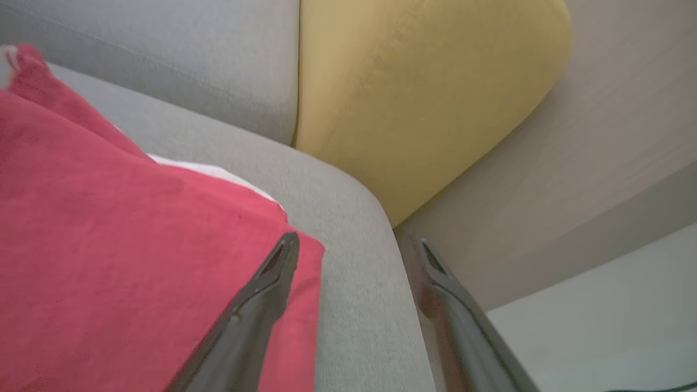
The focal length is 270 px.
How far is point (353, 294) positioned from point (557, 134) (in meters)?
0.41

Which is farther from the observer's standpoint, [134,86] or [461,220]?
[461,220]

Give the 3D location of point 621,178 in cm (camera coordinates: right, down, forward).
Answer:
(35.9, -5.1, 33.9)

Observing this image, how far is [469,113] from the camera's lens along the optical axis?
0.40m

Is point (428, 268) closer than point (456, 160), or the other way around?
point (428, 268)

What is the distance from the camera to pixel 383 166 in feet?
1.51

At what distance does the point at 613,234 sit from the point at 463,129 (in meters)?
0.26

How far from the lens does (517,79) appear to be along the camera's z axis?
1.219ft

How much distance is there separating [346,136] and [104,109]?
0.960 ft

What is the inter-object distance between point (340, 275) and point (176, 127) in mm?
233

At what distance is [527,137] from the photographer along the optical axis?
0.45 m

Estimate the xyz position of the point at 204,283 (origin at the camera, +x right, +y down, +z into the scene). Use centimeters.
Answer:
(-9.3, 4.3, 17.1)

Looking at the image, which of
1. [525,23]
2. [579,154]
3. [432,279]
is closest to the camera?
[432,279]

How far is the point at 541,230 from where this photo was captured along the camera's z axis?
40.8 cm

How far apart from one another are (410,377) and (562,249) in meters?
0.32

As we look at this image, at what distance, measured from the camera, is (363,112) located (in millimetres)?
396

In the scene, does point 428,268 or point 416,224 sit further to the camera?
point 416,224

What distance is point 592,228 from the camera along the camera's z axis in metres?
0.37

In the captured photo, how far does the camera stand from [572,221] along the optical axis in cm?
37.7

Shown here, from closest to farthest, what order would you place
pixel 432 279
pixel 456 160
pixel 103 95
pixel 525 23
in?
pixel 432 279 → pixel 103 95 → pixel 525 23 → pixel 456 160

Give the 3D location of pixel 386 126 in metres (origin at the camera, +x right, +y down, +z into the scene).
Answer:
(0.057, -0.138, 0.405)

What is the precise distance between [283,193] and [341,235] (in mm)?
81

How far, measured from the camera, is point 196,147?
27.7cm
